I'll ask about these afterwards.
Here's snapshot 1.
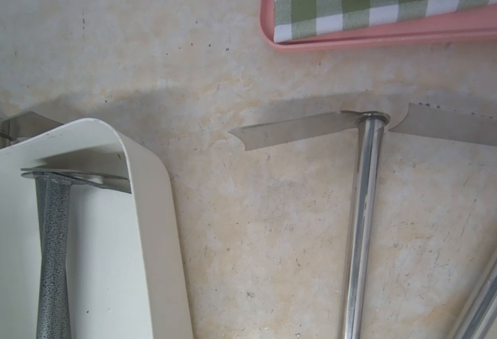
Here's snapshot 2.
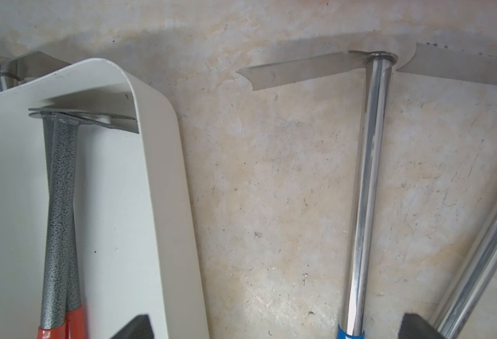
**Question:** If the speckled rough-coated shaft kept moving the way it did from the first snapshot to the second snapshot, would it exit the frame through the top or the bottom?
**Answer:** the top

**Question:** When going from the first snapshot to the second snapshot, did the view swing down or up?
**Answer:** down

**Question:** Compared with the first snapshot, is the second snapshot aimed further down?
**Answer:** yes

